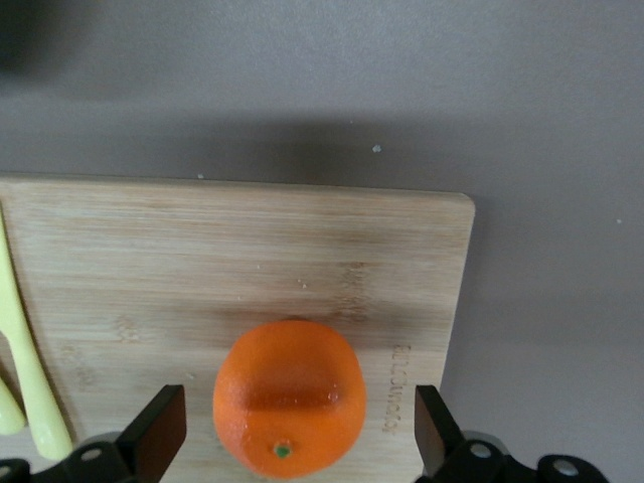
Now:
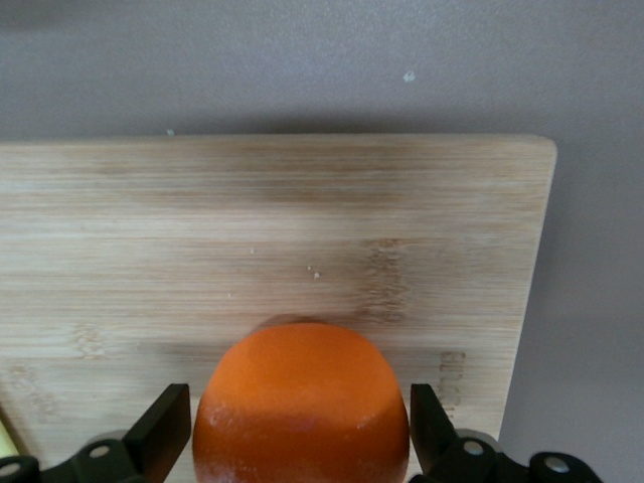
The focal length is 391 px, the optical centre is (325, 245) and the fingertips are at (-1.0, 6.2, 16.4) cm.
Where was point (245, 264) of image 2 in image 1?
[252, 276]
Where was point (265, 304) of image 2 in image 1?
[265, 305]
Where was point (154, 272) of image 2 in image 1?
[183, 279]
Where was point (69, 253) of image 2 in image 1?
[120, 262]
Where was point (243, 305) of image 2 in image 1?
[248, 305]
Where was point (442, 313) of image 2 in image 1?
[394, 316]
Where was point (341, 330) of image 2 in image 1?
[321, 327]
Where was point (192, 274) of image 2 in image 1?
[212, 281]
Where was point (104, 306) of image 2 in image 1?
[142, 302]
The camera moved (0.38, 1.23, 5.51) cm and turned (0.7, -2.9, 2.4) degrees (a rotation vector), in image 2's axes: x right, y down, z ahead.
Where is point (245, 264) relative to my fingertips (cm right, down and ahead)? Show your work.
Same point in image 1: (252, 276)
Lens distortion: small
Corrected for the turn = (252, 276) rotated by (-0.7, 2.9, -2.4) degrees = (274, 283)
Parallax in x = 274 - 245 = 29 px
Pixels from centre = 274 - 325 = -51 px
Depth = (focal length × move right - pixels from centre × move ahead) / parallax = (391 × 0.38 - (-51) × 5.51) / 29 = (148.58 - (-281.01)) / 29 = 429.59 / 29 = 14.8 cm
Right of the camera = (x - centre x) × depth / focal length = (245 - 325) × 14.8 / 391 = -3.0 cm
Down from the camera = (y - centre y) × depth / focal length = (264 - 245) × 14.8 / 391 = 0.7 cm
Offset = (right, down, depth) - fingertips = (-3.0, 0.7, 14.8) - (-1.0, 6.2, 16.4) = (-2.0, -5.5, -1.6) cm
Between the fingers? no
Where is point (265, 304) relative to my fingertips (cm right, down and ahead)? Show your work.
Same point in image 1: (265, 305)
Lens distortion: small
Corrected for the turn = (265, 305) rotated by (-0.7, 2.9, -2.4) degrees = (288, 312)
Parallax in x = 288 - 265 = 23 px
Pixels from centre = 288 - 325 = -37 px
Depth = (focal length × move right - pixels from centre × move ahead) / parallax = (391 × 0.38 - (-37) × 5.51) / 23 = (148.58 - (-203.87)) / 23 = 352.45 / 23 = 15.3 cm
Right of the camera = (x - centre x) × depth / focal length = (265 - 325) × 15.3 / 391 = -2.3 cm
Down from the camera = (y - centre y) × depth / focal length = (304 - 245) × 15.3 / 391 = 2.3 cm
Offset = (right, down, depth) - fingertips = (-2.3, 2.3, 15.3) - (-1.0, 6.2, 16.4) = (-1.3, -3.9, -1.1) cm
Between the fingers? no
